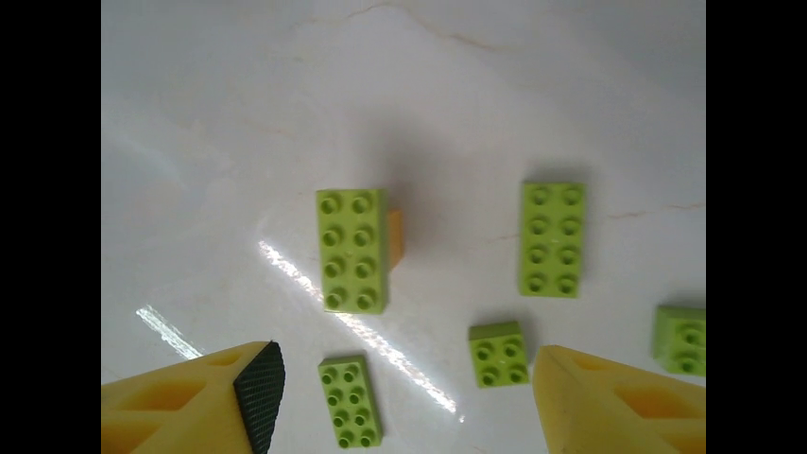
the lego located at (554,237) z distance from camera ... 201 mm.
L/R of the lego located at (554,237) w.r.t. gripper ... Right.
